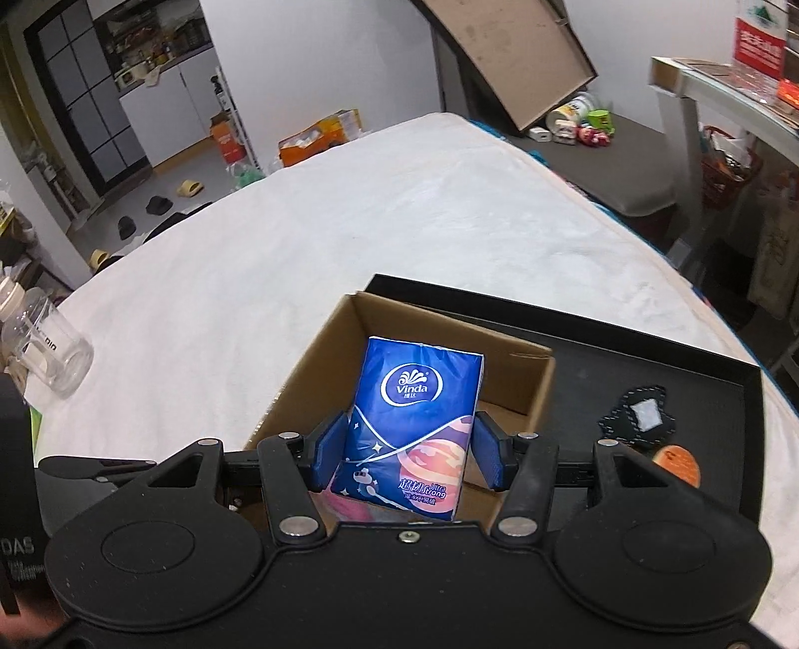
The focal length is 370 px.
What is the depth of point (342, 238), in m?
0.488
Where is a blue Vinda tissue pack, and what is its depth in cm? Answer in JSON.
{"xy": [417, 419], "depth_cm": 13.0}
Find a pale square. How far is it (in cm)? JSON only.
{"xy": [638, 414], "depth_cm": 26.3}
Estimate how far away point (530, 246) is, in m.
0.418
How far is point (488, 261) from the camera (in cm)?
41.5
